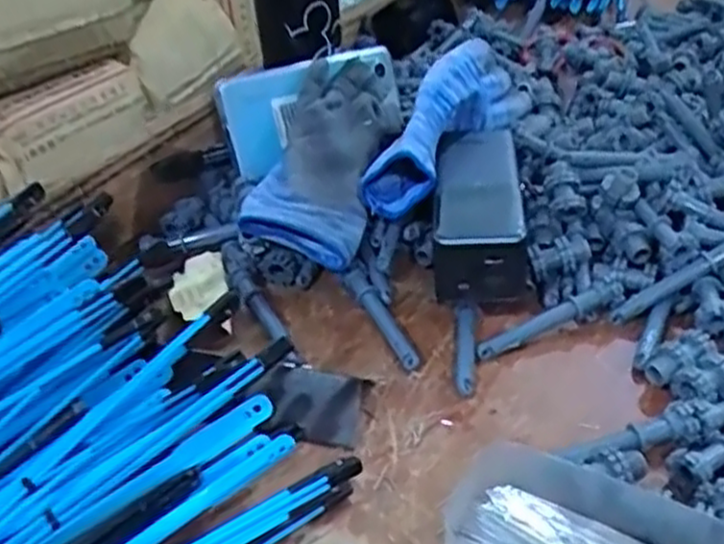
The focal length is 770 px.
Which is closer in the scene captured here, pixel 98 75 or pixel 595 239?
pixel 595 239

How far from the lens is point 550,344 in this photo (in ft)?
1.512

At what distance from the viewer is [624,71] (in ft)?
2.095

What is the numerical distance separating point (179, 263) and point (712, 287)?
1.170 ft

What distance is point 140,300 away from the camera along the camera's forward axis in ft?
1.297

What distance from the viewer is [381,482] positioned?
1.264 feet

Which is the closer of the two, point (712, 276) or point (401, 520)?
point (401, 520)

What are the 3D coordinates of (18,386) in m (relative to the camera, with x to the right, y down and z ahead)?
(-0.159, 0.053, 0.356)

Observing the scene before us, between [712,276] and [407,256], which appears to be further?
[407,256]

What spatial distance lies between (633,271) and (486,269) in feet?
0.340

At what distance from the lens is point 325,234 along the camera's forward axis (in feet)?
1.628

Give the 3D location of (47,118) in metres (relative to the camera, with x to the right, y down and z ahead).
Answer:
(-0.713, -0.347, 1.745)

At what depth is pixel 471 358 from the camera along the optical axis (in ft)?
1.464

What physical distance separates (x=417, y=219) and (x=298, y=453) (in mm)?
191

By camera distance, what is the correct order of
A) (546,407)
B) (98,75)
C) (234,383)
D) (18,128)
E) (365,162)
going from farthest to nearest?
(98,75)
(18,128)
(365,162)
(546,407)
(234,383)

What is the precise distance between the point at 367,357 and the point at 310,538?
129mm

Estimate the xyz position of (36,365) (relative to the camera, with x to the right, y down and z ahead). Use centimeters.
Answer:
(-15.2, 4.4, 35.9)

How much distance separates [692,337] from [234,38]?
1955 mm

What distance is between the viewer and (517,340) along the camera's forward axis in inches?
18.06

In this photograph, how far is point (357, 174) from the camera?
502 millimetres

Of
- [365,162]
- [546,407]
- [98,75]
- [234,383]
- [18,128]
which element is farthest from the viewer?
[98,75]

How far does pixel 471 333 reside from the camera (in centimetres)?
46.2

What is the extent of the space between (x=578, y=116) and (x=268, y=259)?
0.903 feet
